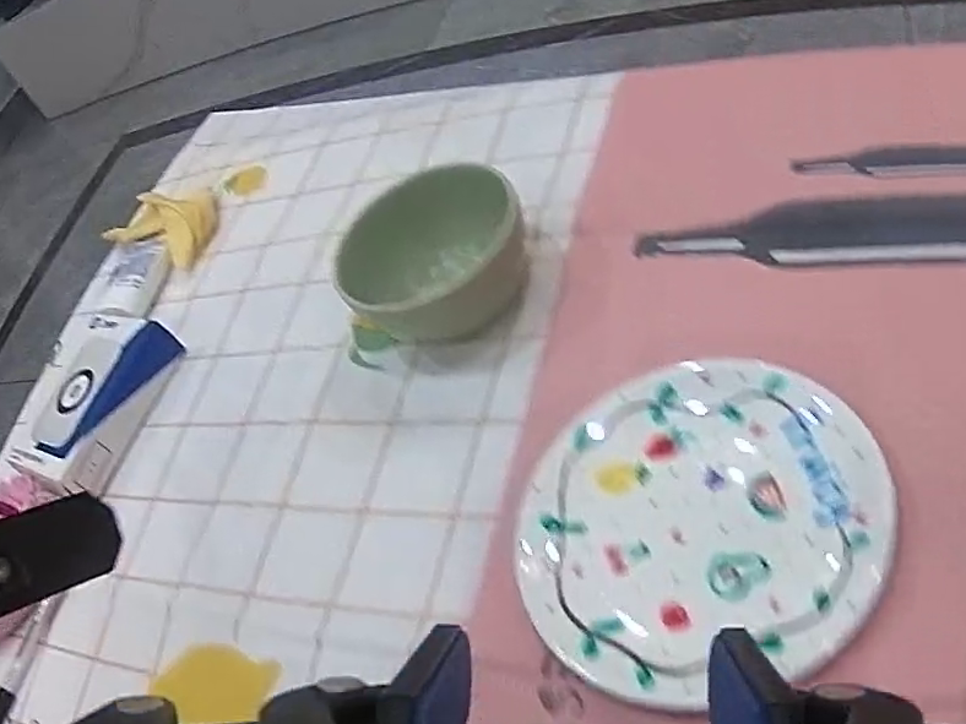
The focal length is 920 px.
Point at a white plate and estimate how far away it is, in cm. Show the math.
Location: (712, 496)
Endpoints: (519, 591), (889, 474)
Size in pixels = √((889 − 519)² + (591 − 474)²) = 388 px
True size ≈ 14.4 cm
Depth = focal length × true size ÷ size in pixels = 920 × 14.4 ÷ 388 = 34.1 cm
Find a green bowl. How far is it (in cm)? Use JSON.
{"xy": [406, 259], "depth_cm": 45.2}
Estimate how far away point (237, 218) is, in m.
0.58
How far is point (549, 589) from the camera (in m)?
0.34
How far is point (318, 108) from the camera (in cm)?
64.5
